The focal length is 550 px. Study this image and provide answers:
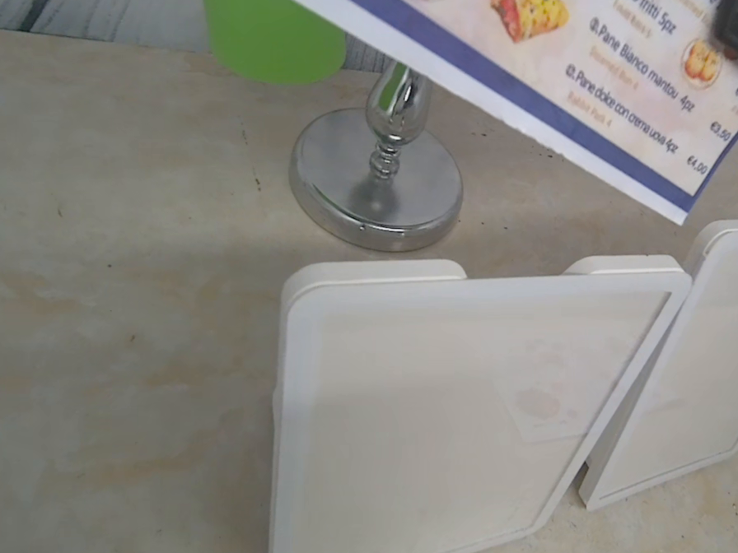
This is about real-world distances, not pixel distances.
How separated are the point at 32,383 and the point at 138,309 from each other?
0.064 meters

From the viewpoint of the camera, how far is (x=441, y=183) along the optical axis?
50.1 cm

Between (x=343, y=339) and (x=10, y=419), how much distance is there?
0.805 ft

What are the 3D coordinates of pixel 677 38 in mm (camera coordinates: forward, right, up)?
(130, 81, 60)

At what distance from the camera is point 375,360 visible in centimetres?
20.2

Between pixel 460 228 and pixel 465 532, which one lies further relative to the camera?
pixel 460 228

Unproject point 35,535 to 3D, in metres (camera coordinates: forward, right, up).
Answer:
(0.327, -0.154, -0.118)

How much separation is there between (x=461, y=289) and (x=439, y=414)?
6.8 cm

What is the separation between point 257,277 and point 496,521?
23.1 cm

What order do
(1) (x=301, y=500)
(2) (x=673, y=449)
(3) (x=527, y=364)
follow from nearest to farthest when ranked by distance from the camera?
(3) (x=527, y=364) → (1) (x=301, y=500) → (2) (x=673, y=449)

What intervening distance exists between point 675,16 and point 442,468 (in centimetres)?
20.7

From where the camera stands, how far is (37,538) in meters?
0.326

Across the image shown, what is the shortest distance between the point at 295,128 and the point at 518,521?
366 mm

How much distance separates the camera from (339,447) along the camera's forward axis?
0.754ft

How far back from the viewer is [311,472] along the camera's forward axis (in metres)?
0.236

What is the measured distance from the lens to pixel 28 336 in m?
0.386

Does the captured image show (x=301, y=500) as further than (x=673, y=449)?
No

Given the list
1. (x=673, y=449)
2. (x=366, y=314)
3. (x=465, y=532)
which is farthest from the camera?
(x=673, y=449)

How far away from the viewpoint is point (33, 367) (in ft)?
1.232

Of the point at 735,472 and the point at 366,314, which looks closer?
the point at 366,314

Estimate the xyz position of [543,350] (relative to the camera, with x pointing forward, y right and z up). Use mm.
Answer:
(222, 74, -30)

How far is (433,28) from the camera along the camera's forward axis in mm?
123

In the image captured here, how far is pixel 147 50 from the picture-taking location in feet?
1.794
